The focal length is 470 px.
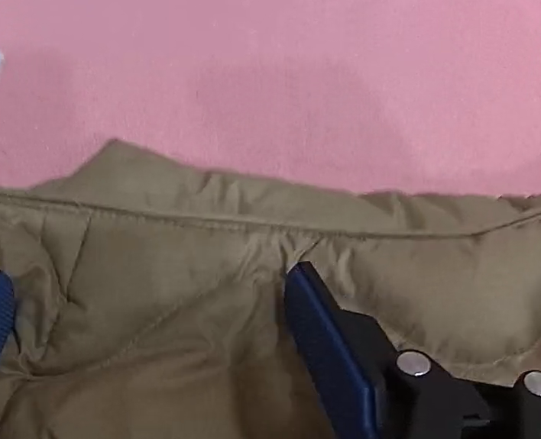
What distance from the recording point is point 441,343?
149 mm

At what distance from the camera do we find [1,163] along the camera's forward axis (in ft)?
0.604

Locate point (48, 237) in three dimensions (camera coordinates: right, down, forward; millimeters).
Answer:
(-64, 6, 127)

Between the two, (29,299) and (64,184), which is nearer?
(29,299)

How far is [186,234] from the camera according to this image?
140 mm

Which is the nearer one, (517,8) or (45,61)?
(45,61)

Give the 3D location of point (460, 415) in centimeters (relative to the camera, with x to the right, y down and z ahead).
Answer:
(3.4, 3.4, 7.2)

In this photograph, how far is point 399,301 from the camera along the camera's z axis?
0.152 m

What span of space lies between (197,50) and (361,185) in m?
0.115

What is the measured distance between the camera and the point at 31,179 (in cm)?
18.4

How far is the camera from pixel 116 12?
0.806 ft

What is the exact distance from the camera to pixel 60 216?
13.0 cm

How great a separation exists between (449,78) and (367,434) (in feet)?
0.830

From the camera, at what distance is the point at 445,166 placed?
240 millimetres

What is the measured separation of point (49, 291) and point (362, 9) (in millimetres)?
263

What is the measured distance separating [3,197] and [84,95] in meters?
0.106

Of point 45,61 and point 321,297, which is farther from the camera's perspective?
point 45,61
